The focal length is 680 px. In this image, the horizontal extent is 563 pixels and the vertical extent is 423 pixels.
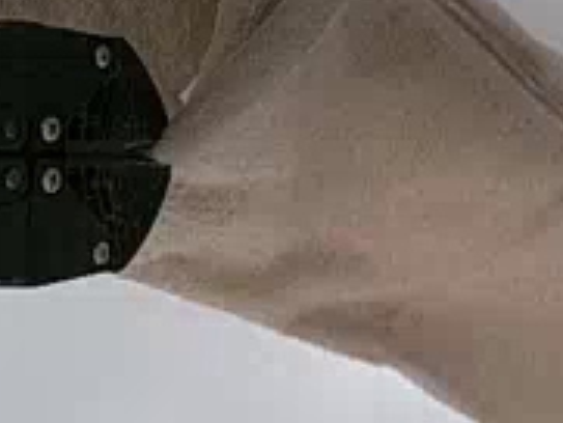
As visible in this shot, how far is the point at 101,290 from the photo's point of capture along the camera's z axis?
15.17 inches

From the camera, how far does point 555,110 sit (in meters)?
0.275

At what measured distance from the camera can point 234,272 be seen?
339 mm

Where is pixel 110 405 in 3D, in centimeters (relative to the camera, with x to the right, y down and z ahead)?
(-10.4, 12.0, 45.8)

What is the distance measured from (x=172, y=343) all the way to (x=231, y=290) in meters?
0.084

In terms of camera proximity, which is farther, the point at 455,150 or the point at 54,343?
the point at 54,343

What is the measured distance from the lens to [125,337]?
41.1cm

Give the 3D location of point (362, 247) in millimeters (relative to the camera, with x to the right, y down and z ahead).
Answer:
(39, 17, 321)

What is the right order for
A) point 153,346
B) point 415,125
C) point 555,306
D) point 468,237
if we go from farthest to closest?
point 153,346
point 555,306
point 468,237
point 415,125

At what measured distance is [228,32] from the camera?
248 mm

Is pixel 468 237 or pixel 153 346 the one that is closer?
pixel 468 237

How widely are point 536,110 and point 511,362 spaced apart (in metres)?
0.166

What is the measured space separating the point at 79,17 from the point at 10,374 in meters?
0.257

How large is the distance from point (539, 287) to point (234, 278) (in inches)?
6.10

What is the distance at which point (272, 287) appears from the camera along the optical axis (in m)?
0.344

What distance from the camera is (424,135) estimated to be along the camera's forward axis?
27.9 cm

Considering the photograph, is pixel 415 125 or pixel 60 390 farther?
pixel 60 390

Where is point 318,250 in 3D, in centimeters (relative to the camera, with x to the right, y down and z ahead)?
(1.9, 1.8, 32.3)

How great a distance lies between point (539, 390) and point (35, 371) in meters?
0.296

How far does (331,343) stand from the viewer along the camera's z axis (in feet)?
1.238

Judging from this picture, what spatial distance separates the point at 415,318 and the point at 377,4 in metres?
0.181

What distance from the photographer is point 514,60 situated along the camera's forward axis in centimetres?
26.5

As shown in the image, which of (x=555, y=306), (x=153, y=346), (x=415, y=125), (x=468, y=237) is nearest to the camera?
(x=415, y=125)
